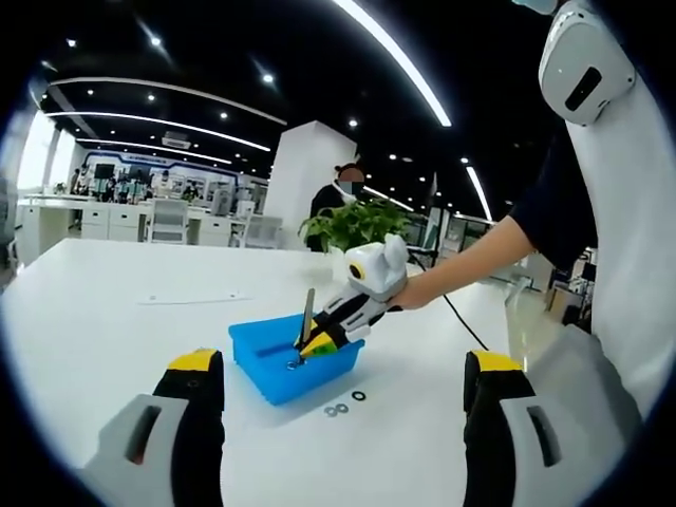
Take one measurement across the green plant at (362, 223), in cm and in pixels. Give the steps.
True span ≈ 38.1 cm
Edges: (303, 237), (404, 214)
Span in the image = √((404 - 303)² + (237 - 214)²) = 104 px
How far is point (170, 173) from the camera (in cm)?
421.7
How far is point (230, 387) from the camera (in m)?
0.212
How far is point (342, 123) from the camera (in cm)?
342.5
